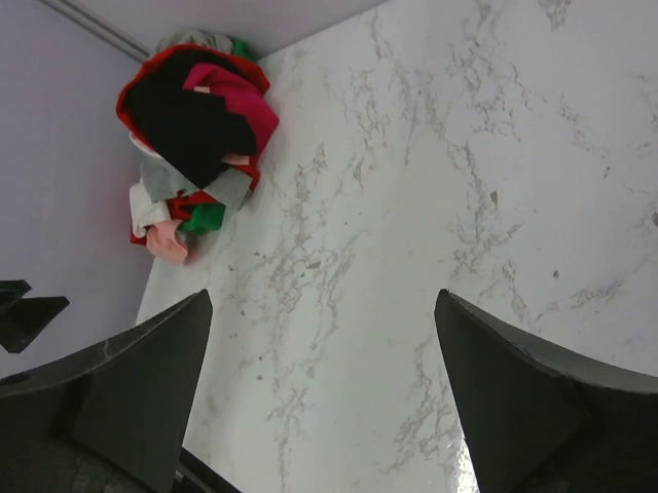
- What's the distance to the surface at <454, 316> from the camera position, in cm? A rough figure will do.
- 13 centimetres
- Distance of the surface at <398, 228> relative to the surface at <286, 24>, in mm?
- 455 millimetres
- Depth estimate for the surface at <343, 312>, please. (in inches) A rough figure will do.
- 19 inches
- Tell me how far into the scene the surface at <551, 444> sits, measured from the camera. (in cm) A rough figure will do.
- 7 centimetres
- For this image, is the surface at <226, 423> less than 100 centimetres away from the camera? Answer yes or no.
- yes
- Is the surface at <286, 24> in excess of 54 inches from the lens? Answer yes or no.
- no
